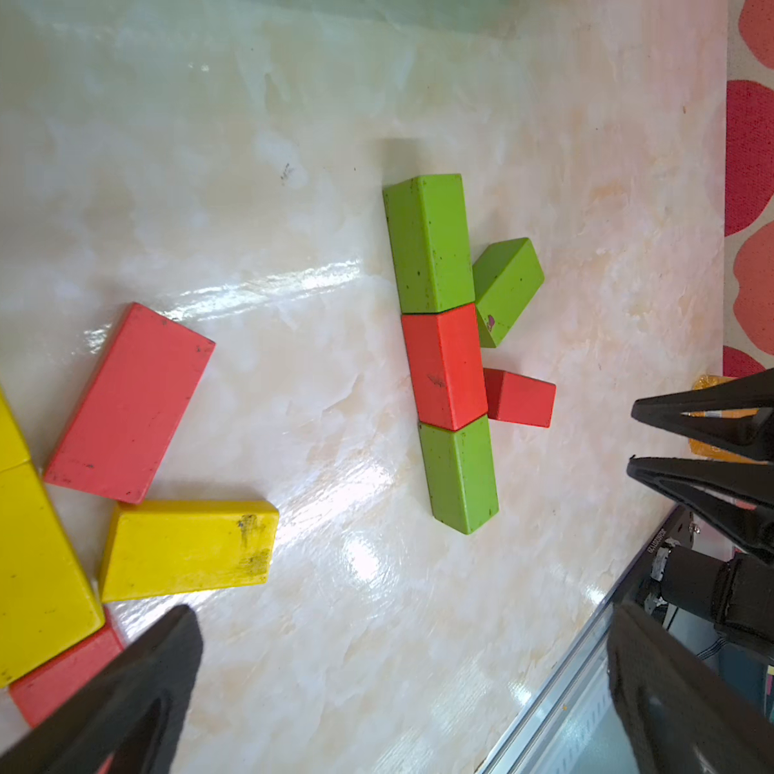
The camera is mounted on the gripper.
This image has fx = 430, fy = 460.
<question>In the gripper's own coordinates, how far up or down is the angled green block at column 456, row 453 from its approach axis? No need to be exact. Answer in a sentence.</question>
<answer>For the arm to point straight at the angled green block at column 456, row 453, its up/down shift in the gripper's frame is 5 centimeters down.</answer>
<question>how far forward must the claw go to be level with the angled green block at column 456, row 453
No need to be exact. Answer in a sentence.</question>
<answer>Projected onto the approach axis, the distance from the fingertips to the angled green block at column 456, row 453 comes to 13 centimeters.</answer>
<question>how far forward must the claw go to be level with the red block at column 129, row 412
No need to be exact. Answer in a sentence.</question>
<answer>Projected onto the approach axis, the distance from the fingertips to the red block at column 129, row 412 comes to 7 centimeters.</answer>
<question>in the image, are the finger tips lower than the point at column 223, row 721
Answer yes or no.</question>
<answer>No.</answer>
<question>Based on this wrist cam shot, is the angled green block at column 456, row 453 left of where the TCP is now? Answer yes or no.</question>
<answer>no</answer>
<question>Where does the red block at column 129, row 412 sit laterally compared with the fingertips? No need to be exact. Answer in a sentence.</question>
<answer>Compared with the fingertips, the red block at column 129, row 412 sits off to the side by 10 centimeters left.</answer>
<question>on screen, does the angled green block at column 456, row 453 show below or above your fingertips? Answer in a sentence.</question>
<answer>In the picture, the angled green block at column 456, row 453 is above the fingertips.</answer>
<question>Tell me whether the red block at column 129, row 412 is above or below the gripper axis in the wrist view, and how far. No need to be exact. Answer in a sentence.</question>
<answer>The up/down move of the end effector in its own frame that lines it up with the red block at column 129, row 412 is 1 centimeter up.</answer>
